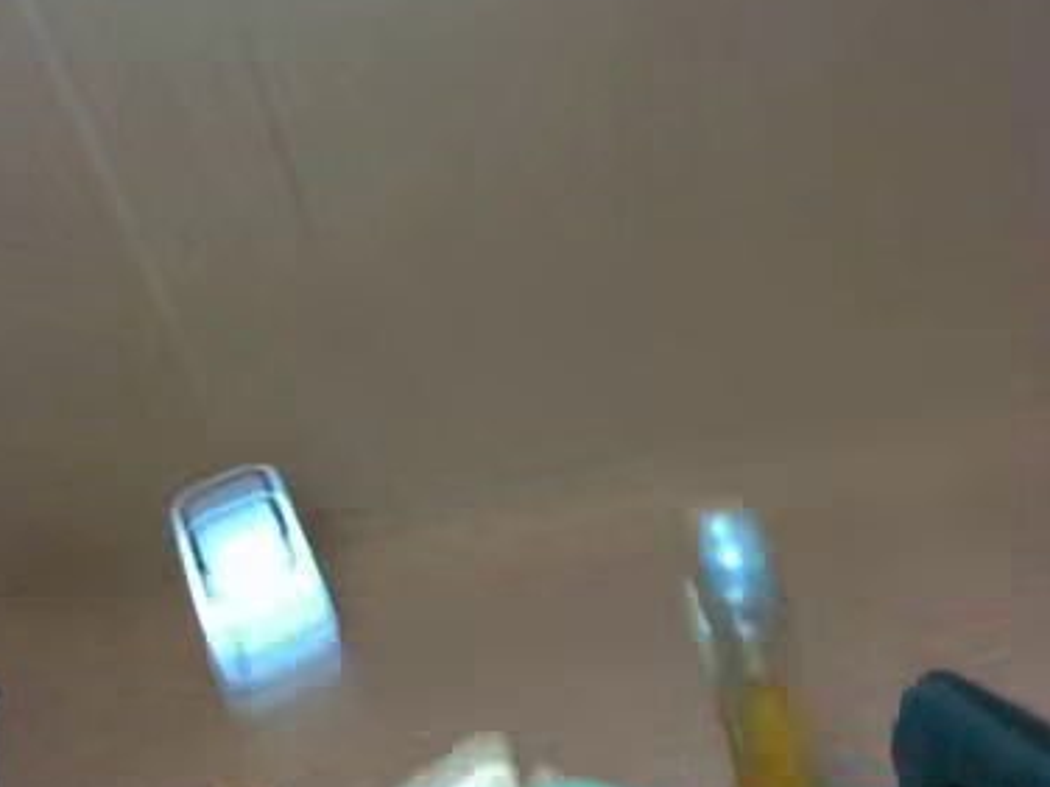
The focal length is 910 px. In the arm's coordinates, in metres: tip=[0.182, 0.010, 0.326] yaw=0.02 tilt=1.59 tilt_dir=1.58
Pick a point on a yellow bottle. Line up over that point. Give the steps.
Yellow bottle: pixel (752, 665)
Going straight down, the gripper lands: below the image
Offset right in the image ≈ 0.064 m
Offset up in the image ≈ 0.239 m
Image right, in the arm's axes = (cos(yaw), sin(yaw)) = (cos(0.02), sin(0.02)) = (1.000, 0.020)
Image up, in the arm's axes = (-sin(yaw), cos(yaw)) = (-0.020, 1.000)
Move = offset right × image right + offset up × image up = 0.064 × (1.000, 0.020) + 0.239 × (-0.020, 1.000) = (0.059, 0.240) m
New position = tip + move = (0.182, 0.010) + (0.059, 0.240) = (0.241, 0.250) m
Distance to move = √(0.059² + 0.240²) = 0.247 m
Lined up to begin with (within 0.02 m)? 0.247 ≥ 0.02, so no
